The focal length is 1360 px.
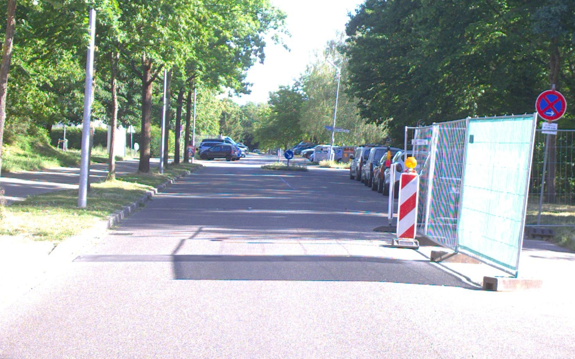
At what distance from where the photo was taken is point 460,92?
160 ft

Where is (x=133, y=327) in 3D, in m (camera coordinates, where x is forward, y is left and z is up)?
(11.54, 1.31, -1.25)

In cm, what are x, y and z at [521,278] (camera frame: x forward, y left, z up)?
(1719, -296, -124)

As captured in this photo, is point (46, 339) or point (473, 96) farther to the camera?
point (473, 96)

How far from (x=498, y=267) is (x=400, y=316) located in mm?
5981

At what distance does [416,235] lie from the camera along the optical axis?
844 inches

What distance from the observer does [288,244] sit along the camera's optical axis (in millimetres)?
21046

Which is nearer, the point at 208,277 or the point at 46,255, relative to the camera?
the point at 208,277

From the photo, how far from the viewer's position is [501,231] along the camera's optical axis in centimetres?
1689

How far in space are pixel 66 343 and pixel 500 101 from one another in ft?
133

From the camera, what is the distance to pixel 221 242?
21629mm

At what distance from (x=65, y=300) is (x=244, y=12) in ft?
129

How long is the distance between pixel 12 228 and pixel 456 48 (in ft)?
88.3

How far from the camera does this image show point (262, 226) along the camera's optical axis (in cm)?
2629

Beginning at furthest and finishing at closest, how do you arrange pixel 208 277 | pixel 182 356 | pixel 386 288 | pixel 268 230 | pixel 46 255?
1. pixel 268 230
2. pixel 46 255
3. pixel 208 277
4. pixel 386 288
5. pixel 182 356

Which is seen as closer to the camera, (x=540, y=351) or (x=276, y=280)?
(x=540, y=351)

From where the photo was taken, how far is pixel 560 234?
25784 millimetres

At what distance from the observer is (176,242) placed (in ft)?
70.8

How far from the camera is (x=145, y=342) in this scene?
10756 millimetres

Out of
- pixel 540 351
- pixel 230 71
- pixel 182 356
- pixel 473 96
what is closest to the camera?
pixel 182 356

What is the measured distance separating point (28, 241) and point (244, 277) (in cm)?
490

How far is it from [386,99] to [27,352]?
7031cm

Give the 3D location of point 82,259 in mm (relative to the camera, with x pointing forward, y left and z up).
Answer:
(18312, 2769, -1078)
